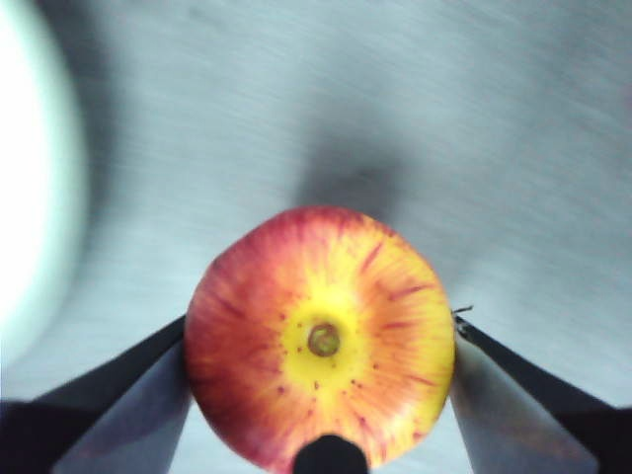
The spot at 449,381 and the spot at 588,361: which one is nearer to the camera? That would be the spot at 449,381.
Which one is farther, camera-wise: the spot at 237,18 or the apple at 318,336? It would be the spot at 237,18.
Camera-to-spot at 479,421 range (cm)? Approximately 10.4cm.
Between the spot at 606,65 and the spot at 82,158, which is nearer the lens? The spot at 606,65 is nearer the lens.
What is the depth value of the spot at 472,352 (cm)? I'd estimate 10.7cm.
